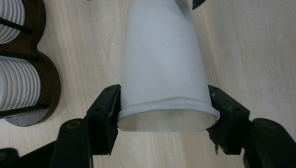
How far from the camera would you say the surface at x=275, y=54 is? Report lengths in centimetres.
Maybe 15.8 centimetres.
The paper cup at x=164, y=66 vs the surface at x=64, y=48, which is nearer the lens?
The paper cup at x=164, y=66, it seems.
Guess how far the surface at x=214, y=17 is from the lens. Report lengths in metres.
Somewhere near 0.169 metres.
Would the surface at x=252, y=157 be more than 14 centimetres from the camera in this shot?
no
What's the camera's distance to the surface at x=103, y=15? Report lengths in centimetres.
Close to 19.4 centimetres.
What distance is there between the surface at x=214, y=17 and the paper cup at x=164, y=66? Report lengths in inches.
It comes to 5.4 inches.
